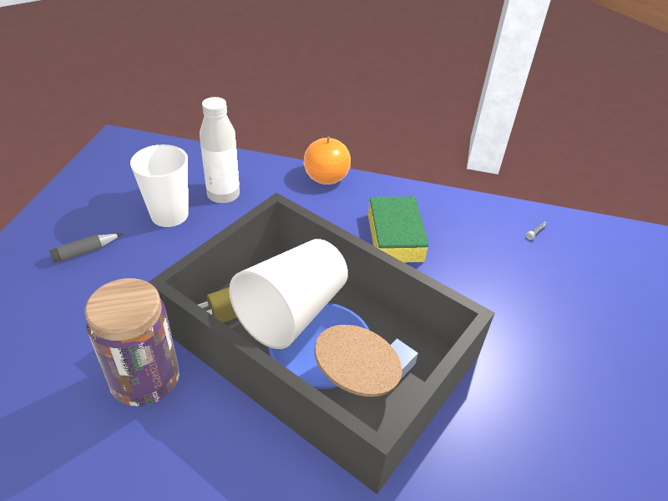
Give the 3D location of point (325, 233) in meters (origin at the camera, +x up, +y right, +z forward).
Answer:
(0.020, -0.010, 0.688)

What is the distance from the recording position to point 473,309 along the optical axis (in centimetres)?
60.3

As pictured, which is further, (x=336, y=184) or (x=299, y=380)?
(x=336, y=184)

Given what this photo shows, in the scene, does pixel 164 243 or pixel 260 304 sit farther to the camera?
pixel 164 243

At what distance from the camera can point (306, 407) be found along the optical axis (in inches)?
20.86

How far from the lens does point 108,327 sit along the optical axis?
506 millimetres

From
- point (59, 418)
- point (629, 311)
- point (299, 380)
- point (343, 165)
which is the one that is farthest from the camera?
point (343, 165)

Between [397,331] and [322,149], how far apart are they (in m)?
0.294

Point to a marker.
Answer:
[81, 246]

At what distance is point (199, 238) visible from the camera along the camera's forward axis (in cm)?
76.8

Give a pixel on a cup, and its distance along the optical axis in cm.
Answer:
[165,188], 72.8 cm

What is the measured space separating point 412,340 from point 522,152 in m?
2.208

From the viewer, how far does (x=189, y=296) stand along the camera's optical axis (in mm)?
657

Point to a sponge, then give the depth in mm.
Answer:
[398,228], 753 mm

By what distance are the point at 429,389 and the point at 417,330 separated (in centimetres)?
14.5

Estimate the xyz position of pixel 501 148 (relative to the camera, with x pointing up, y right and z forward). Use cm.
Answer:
(42.5, 69.5, 243.2)

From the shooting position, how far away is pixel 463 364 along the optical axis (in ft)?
1.949

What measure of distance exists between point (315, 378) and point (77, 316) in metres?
0.284

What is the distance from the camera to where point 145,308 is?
0.524 metres

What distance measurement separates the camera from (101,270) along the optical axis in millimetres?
719

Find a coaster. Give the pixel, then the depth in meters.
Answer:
(357,360), 0.583 meters
